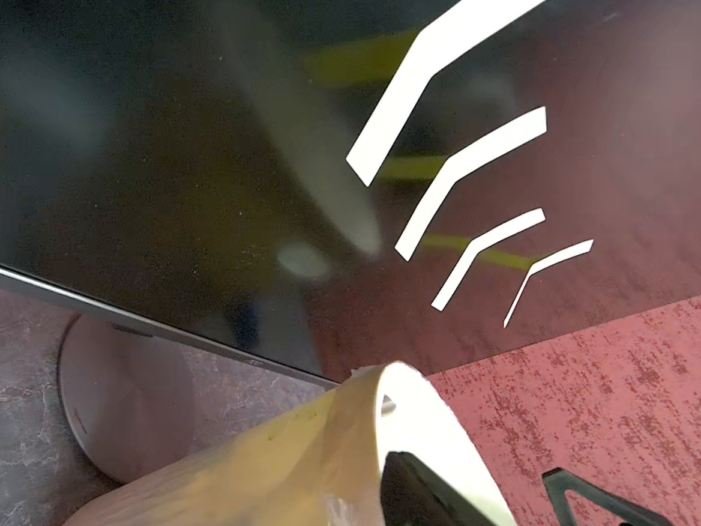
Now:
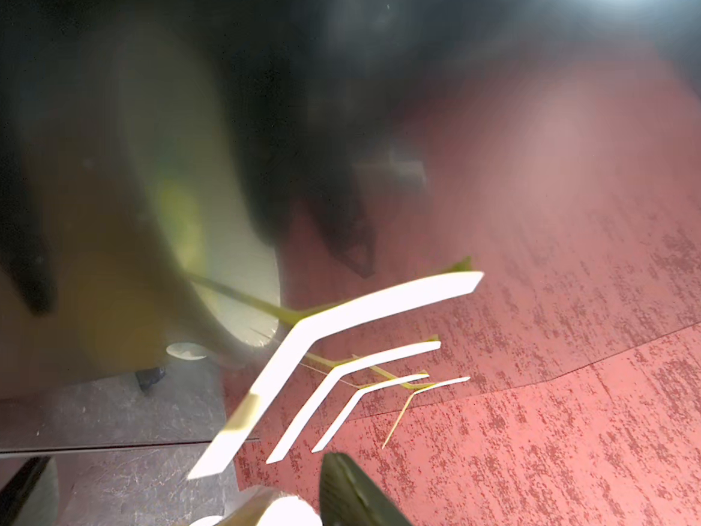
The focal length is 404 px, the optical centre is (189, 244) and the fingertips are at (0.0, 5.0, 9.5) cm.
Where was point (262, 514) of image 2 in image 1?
[380, 374]
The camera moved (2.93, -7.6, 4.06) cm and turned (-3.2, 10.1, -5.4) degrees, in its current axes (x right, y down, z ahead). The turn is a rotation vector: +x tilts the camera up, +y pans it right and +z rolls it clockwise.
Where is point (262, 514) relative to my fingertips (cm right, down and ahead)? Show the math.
In image 1: (380, 374)
Lens distortion: small
Without the rotation = (380, 374) rotated by (3.2, -10.1, 5.4) degrees = (286, 355)
Parallax in y = 355 - 514 = -159 px
Pixels from centre = 355 - 244 = 111 px
Depth = (focal length * move down - pixels from centre * move ahead) / parallax = (404 * (-7.6) - 111 * 4.06) / (-159) = (-3070.4 - 450.66) / (-159) = -3521.06 / (-159) = 22.1 cm
Right of the camera: about 4.0 cm
Down from the camera: about 13.9 cm
From the fingertips = (right, down, depth) - fingertips = (4.0, 13.9, 22.1) - (0.0, 5.0, 9.5) = (4.0, 8.9, 12.6) cm
Between the fingers? no
